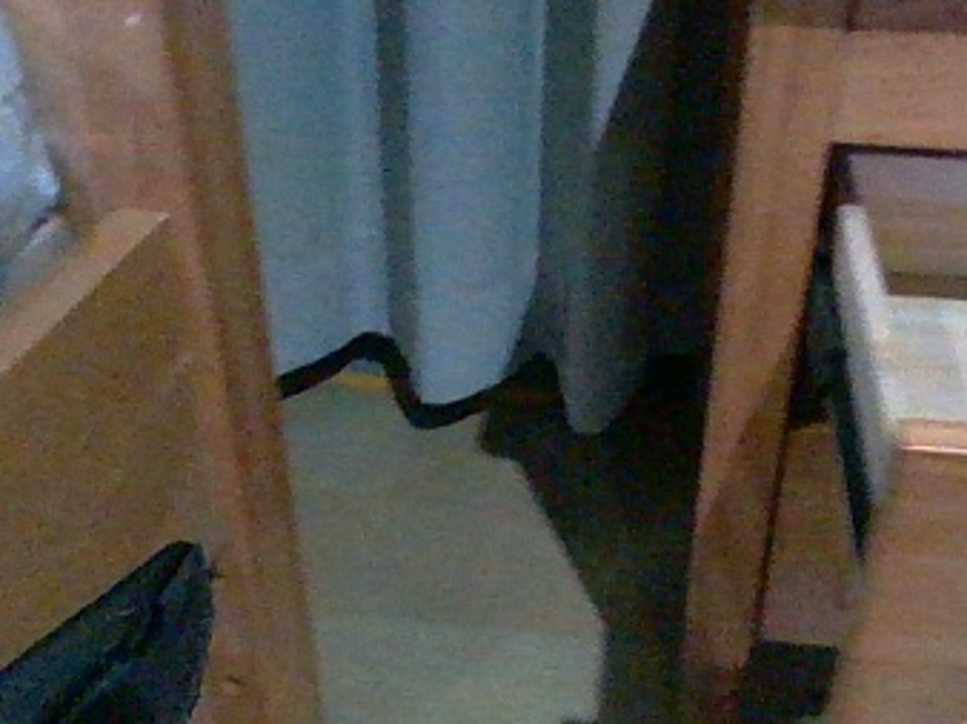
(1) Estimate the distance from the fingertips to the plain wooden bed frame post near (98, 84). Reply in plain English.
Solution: Distance is 36.0 cm.
